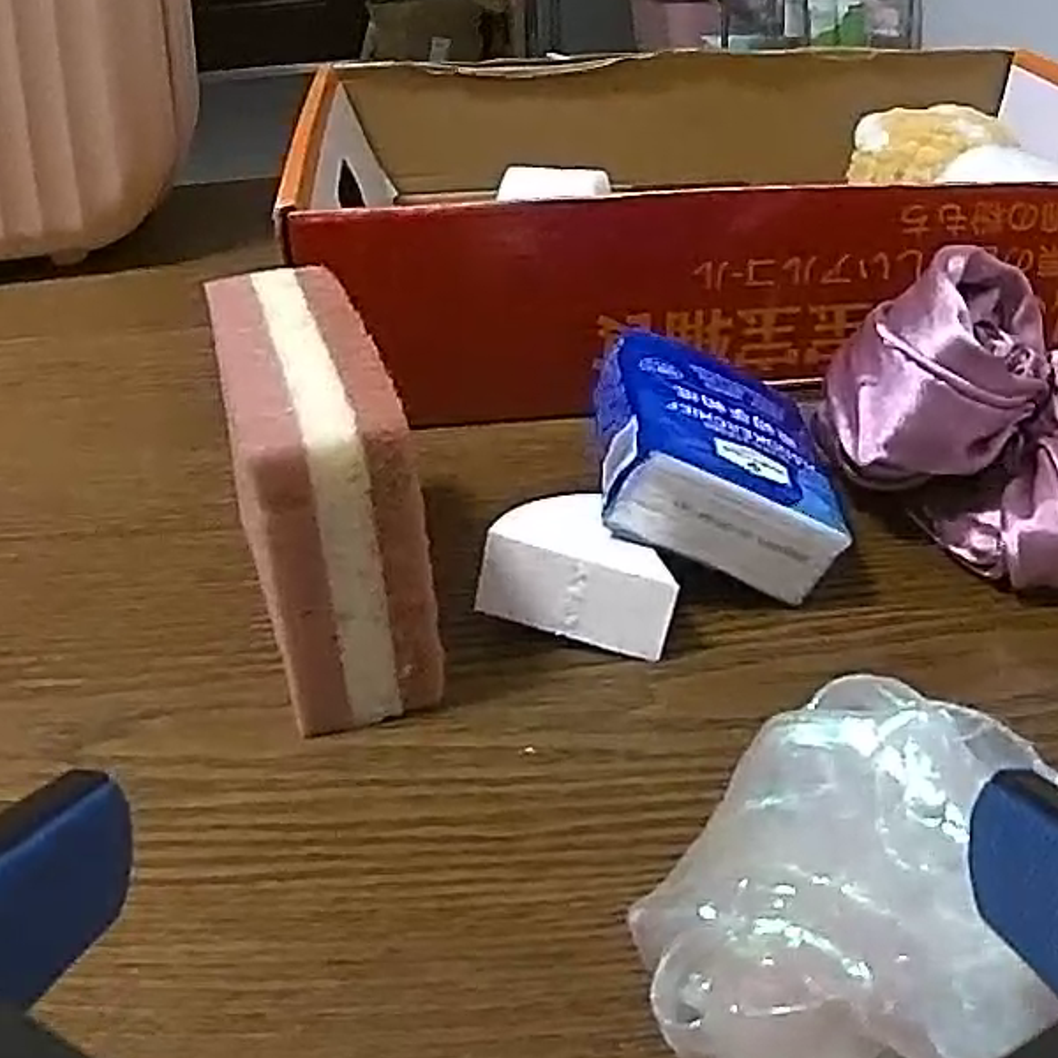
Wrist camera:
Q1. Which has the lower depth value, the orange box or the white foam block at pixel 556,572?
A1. Going with the white foam block.

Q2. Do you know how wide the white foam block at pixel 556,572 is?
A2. Around 4.4 cm, I'd say.

